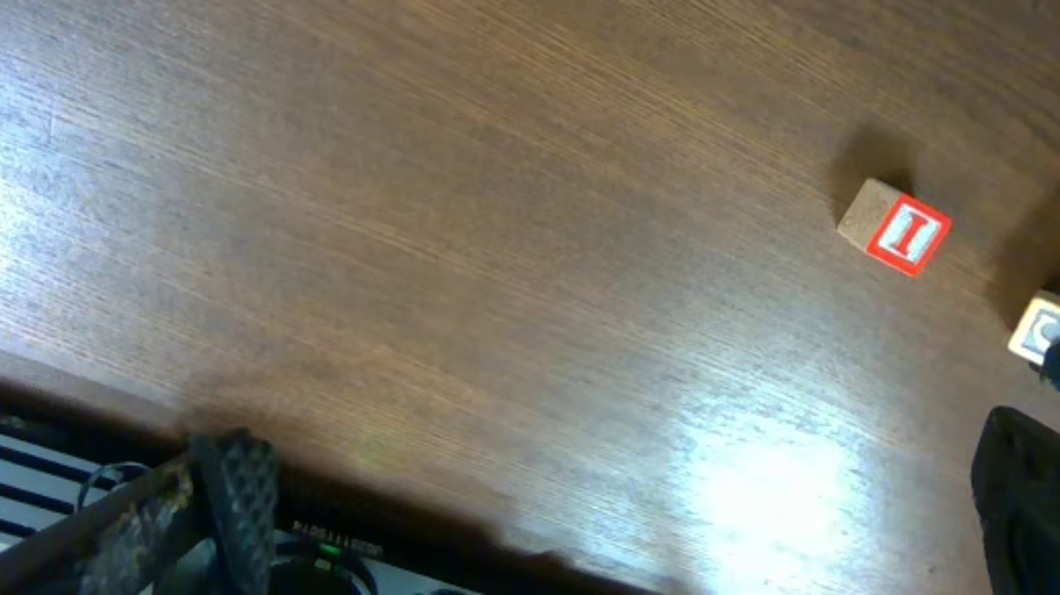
How wide is the block located at (894, 225) from the gripper's point of view, in millimeters? A rough figure will do. Number only. -> 42
